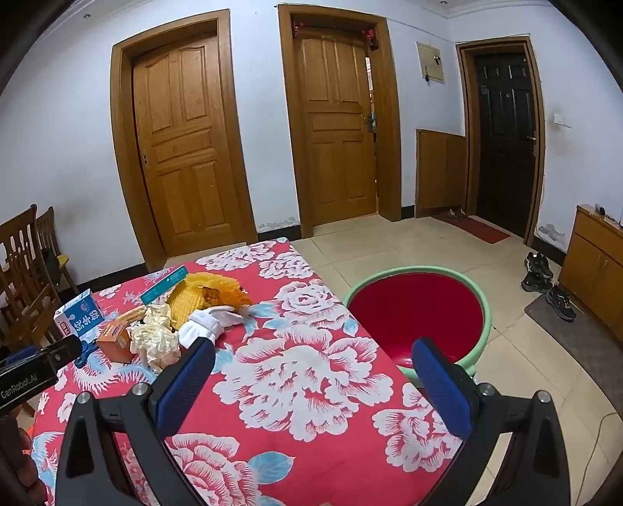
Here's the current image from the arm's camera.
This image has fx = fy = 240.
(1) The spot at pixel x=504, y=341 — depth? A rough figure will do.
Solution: 79 cm
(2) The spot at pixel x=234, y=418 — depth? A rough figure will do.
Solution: 19 cm
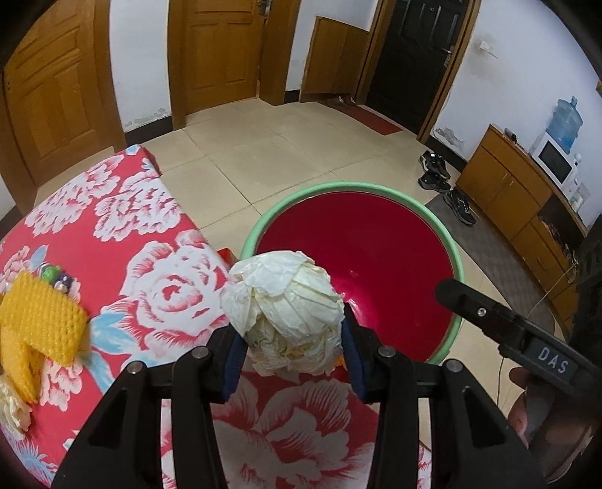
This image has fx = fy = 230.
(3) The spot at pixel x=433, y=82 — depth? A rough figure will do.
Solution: 144 cm
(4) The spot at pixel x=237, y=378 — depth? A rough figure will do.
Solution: 8 cm
